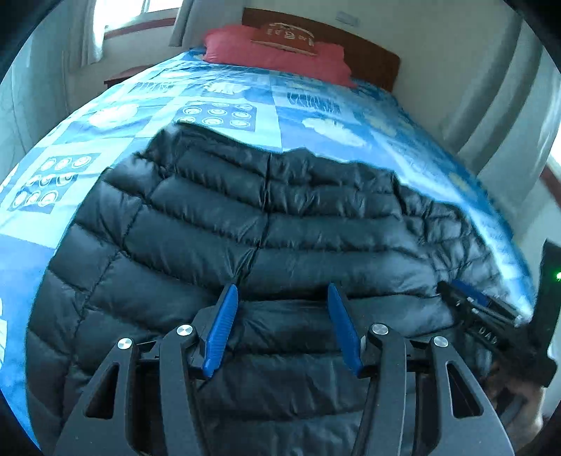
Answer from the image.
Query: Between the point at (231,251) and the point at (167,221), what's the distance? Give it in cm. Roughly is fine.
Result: approx. 6 cm
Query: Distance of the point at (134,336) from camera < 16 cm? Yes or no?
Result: yes
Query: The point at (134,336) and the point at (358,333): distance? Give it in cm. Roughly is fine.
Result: approx. 13 cm
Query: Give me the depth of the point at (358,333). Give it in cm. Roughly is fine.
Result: approx. 8 cm
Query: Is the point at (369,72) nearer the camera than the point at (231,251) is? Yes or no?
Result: no
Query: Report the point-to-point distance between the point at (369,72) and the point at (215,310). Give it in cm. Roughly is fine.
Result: approx. 171 cm
